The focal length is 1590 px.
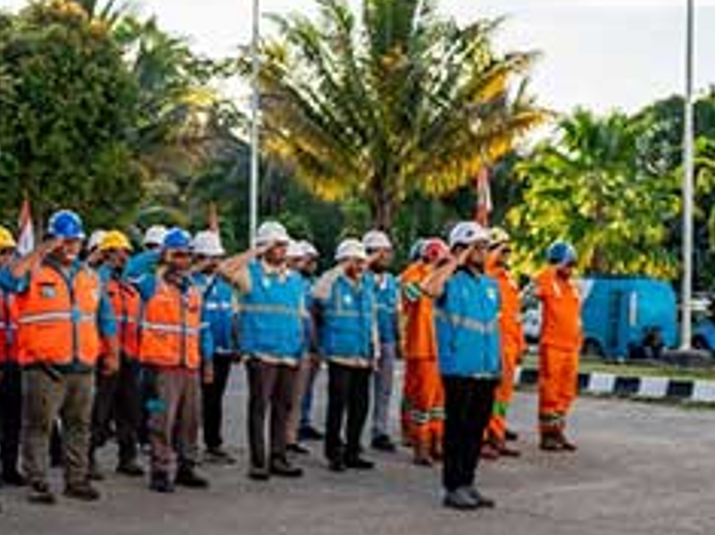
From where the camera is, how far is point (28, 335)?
11643 mm

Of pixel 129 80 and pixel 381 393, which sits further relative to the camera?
pixel 129 80

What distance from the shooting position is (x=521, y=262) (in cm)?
4034

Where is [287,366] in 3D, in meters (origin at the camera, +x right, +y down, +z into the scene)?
(-0.59, 0.83, 13.51)

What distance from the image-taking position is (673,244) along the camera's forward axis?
52152 millimetres

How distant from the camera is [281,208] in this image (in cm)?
5121

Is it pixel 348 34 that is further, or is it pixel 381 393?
pixel 348 34

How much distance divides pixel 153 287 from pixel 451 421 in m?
2.79

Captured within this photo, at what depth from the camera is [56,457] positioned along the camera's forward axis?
1440cm

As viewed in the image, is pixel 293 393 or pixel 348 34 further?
pixel 348 34

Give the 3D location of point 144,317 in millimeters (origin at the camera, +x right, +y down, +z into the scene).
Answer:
(-1684, 399, 12803)

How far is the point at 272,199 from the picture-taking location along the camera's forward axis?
50006 millimetres

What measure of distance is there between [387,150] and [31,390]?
2317 cm

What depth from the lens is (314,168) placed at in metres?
35.3

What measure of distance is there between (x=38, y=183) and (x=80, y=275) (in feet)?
82.1

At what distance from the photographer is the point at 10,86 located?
3561 centimetres

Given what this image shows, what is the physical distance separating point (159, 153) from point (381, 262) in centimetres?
2423

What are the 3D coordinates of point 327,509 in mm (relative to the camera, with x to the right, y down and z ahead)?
(-220, 1773, 11714)

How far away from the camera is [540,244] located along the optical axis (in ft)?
133

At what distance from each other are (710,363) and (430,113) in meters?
9.70

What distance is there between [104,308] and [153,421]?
0.96m

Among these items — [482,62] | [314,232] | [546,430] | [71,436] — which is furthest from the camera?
[314,232]

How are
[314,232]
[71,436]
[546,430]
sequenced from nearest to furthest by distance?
1. [71,436]
2. [546,430]
3. [314,232]
